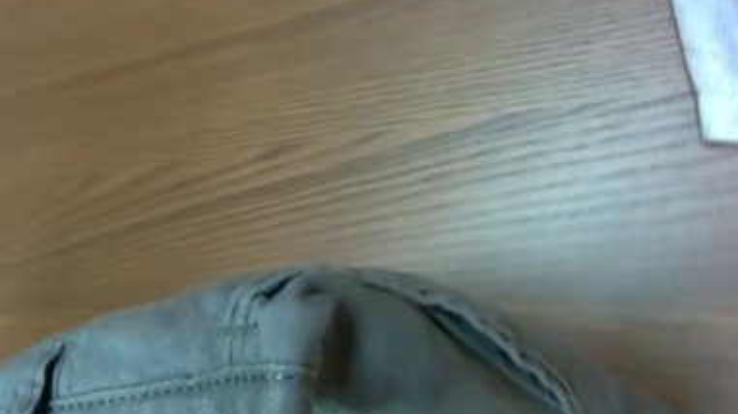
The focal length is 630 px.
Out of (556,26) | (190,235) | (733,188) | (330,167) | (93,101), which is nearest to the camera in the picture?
(733,188)

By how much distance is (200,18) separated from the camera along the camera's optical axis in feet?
1.66

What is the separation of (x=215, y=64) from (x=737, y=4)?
1.102 feet

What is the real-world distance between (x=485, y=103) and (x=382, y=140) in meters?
0.07

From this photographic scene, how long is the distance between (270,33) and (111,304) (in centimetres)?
26.0

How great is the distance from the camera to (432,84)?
43.5cm

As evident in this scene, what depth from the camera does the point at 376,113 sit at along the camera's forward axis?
0.45 metres

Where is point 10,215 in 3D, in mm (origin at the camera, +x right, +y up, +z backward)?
(-343, -7, -561)

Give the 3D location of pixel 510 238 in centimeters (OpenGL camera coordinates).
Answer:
(8.6, -2.1, -41.0)

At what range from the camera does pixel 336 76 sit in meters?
0.46

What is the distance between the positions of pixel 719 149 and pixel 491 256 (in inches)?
5.28

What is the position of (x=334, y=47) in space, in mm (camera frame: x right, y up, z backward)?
(-27, 114, -462)

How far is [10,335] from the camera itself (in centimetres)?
54.8

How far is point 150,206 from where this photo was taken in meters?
0.51

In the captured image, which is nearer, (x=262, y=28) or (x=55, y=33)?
(x=262, y=28)

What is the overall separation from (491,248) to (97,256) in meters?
0.33

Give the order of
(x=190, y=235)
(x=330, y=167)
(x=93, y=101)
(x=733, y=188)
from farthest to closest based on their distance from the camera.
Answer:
(x=93, y=101)
(x=190, y=235)
(x=330, y=167)
(x=733, y=188)

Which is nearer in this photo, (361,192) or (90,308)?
(361,192)

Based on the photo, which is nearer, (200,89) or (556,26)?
(556,26)

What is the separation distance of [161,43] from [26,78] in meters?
0.16

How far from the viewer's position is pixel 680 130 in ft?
1.27

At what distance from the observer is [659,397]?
1.223ft

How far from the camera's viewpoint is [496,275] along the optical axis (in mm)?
410
